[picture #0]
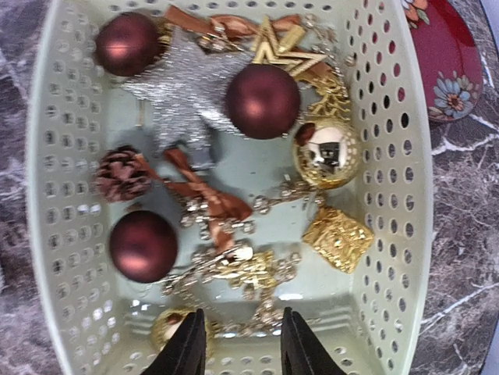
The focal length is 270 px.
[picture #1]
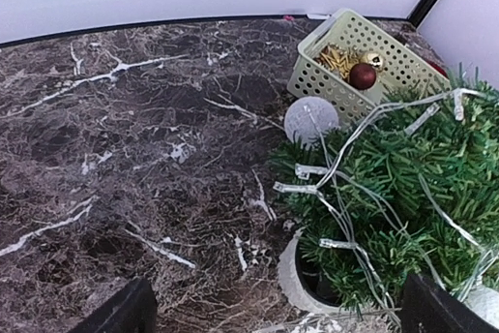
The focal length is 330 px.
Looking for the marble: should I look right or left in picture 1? Left
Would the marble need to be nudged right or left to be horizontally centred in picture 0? Left
